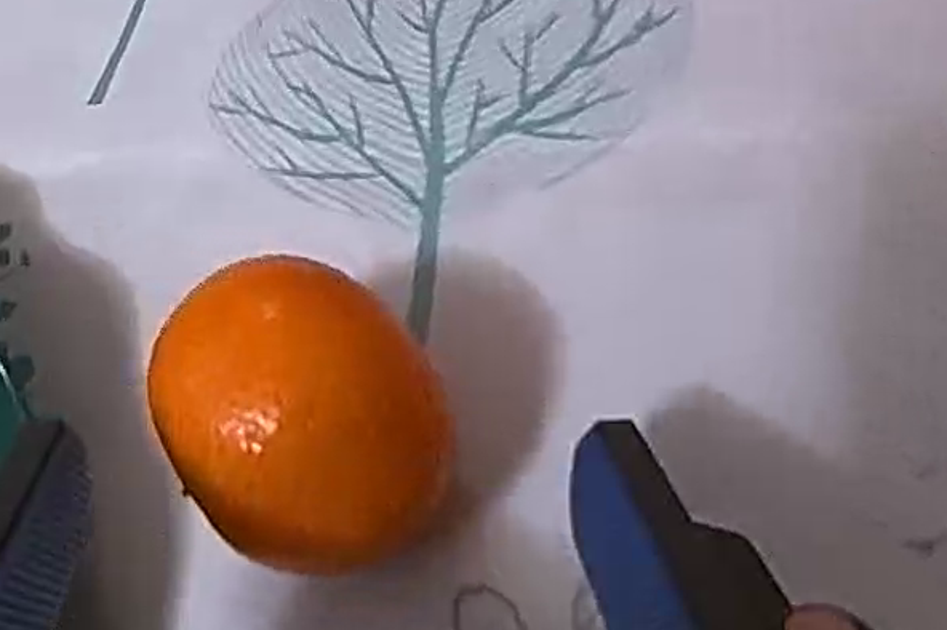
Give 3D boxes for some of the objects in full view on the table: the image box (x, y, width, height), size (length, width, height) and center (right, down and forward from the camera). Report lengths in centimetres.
1. orange fruit: [147, 256, 307, 318]; [3.5, 3.4, 4.3]; [-1.9, 1.8, 13.3] cm

